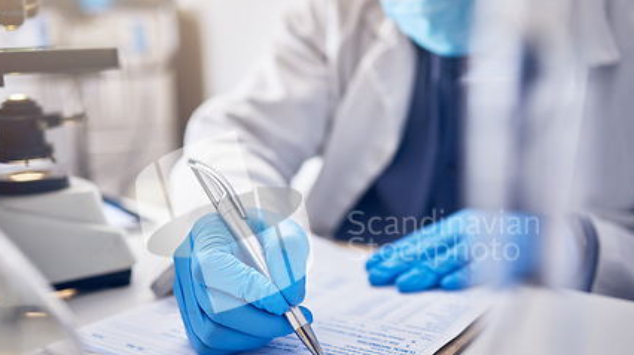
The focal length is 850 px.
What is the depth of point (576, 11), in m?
0.893
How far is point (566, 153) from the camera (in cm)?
92.7
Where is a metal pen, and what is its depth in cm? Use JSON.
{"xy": [249, 242], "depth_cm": 51.2}
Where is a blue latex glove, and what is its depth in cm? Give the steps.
Pixel: (462, 253)
Edge pixels: (366, 269), (540, 236)
Apparent span = sqrt((540 - 366)^2 + (269 - 236)^2) = 177 px
Real span ≈ 14.5 cm
Depth = focal length * real span / apparent span = 850 * 14.5 / 177 = 69.6 cm
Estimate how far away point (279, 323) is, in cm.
51.9
